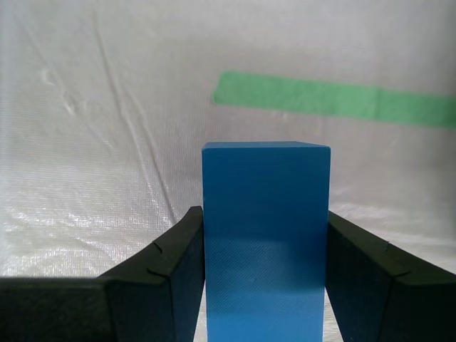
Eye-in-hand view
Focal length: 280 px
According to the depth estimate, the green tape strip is 15.3 cm from the camera.
